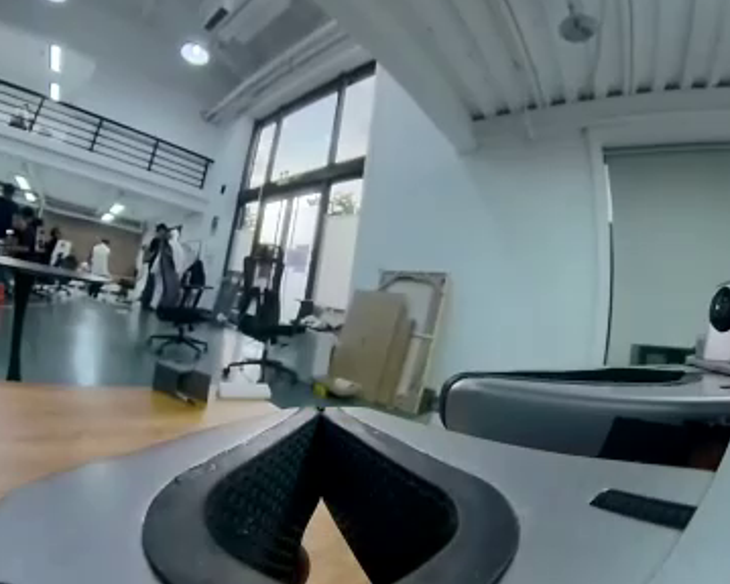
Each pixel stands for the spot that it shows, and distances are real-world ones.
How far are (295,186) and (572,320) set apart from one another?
13.222ft

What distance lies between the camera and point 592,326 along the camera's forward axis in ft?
6.762

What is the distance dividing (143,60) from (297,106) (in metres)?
3.346

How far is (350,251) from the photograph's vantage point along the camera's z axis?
3.882 meters

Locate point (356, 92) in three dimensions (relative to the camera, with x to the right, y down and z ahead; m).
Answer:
(-0.043, -3.055, 4.179)

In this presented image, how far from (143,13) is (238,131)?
2.970 metres

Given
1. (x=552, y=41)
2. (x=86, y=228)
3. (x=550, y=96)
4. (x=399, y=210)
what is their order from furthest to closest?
(x=86, y=228) > (x=399, y=210) > (x=550, y=96) > (x=552, y=41)

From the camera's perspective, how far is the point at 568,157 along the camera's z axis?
2216 millimetres

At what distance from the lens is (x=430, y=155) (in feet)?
9.660

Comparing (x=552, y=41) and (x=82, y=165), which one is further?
(x=82, y=165)

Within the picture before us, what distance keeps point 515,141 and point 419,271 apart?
4.781 feet

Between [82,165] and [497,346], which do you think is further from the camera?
[82,165]

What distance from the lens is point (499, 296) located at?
8.114 ft

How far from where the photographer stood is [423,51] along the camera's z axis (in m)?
1.773

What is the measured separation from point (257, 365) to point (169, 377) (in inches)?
90.56

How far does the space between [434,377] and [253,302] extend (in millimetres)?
1697

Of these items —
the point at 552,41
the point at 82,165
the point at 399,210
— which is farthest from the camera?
the point at 82,165

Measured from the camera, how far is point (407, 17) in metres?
1.495

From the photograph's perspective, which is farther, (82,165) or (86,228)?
(86,228)

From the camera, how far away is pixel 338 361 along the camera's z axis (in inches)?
114.16

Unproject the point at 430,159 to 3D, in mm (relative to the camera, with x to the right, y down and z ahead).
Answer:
(683, -1312, 2941)

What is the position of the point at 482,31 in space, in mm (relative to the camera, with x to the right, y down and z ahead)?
(833, -1638, 1567)

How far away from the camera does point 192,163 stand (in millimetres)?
5567
